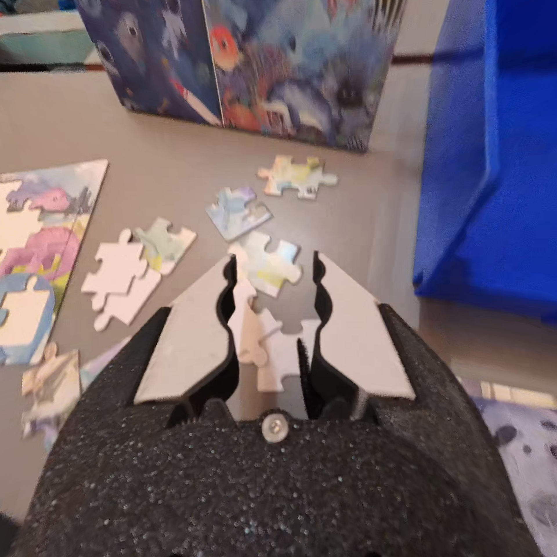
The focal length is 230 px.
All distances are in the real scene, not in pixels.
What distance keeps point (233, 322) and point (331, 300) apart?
98 millimetres

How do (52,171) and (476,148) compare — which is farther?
(52,171)

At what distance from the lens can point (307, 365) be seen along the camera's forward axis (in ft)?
0.510

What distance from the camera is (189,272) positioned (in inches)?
7.68

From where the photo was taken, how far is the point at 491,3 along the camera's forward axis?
0.346ft

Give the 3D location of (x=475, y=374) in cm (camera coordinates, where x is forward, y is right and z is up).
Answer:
(13.9, 11.8, -5.7)

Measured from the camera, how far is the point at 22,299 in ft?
0.686

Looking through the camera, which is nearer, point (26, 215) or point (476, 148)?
point (476, 148)

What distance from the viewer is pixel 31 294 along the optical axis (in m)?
0.210

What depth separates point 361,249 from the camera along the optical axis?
0.591ft

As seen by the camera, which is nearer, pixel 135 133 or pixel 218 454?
pixel 218 454

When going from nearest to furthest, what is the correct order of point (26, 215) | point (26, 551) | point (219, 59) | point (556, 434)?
point (26, 551) < point (556, 434) < point (219, 59) < point (26, 215)

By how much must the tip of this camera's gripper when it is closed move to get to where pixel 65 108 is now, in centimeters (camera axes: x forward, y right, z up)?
(16.2, -28.6, 21.3)

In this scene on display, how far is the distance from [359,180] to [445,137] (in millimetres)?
71

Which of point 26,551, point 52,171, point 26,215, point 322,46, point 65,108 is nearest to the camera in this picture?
point 26,551

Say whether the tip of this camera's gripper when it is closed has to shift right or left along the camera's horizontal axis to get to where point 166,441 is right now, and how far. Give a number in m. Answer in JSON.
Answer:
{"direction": "left", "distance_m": 0.023}

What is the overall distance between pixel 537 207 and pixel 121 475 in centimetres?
26.8

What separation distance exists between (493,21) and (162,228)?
240 millimetres

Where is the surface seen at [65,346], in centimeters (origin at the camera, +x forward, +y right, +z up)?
(18.7, -17.0, -5.4)

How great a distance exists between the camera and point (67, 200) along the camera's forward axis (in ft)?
0.813

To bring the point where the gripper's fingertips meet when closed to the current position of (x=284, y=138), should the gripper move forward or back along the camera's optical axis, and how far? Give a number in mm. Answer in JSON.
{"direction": "forward", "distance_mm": 84}

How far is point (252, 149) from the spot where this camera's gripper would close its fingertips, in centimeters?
14.6

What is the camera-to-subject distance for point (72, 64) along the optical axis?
0.361 meters

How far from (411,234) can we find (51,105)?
485 millimetres

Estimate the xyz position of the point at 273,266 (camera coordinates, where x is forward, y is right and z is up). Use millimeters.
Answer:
(185, -4, 9)

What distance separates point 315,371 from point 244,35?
256 mm

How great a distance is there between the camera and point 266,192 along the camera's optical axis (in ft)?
0.703
